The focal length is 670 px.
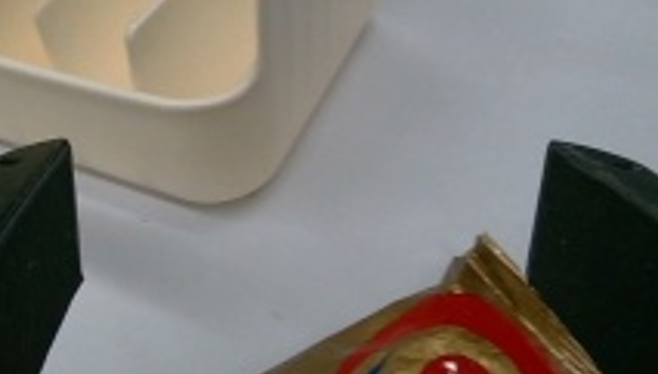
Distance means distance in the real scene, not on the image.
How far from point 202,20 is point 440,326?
0.354 feet

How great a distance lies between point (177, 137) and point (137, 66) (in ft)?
0.071

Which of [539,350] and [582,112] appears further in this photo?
[582,112]

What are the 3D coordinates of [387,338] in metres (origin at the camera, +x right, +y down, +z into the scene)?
(0.012, 0.033, 0.149)

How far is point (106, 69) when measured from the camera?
195 mm

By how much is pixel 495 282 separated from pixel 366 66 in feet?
0.370

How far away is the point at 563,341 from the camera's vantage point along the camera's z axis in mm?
152

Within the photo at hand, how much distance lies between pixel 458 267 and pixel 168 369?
0.078m

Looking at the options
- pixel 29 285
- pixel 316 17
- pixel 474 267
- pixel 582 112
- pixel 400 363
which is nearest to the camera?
pixel 29 285

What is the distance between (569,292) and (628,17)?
209mm

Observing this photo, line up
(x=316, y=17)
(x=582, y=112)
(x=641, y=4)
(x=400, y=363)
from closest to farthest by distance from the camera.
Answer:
(x=400, y=363) < (x=316, y=17) < (x=582, y=112) < (x=641, y=4)

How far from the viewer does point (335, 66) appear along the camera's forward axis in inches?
9.23

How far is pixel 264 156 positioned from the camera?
0.194 m

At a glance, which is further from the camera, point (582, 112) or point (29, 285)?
point (582, 112)

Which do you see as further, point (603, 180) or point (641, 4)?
point (641, 4)

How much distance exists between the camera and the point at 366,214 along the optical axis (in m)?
0.205

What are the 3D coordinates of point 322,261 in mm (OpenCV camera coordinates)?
(-2, 21, 194)

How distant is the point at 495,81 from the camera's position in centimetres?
24.5

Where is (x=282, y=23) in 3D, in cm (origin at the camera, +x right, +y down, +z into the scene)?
(-1.2, -4.1, 16.7)

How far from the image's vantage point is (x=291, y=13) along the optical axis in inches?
6.79

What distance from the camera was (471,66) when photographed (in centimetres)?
25.1

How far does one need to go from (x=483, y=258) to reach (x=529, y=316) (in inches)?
0.73

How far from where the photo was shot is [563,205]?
9.6 centimetres
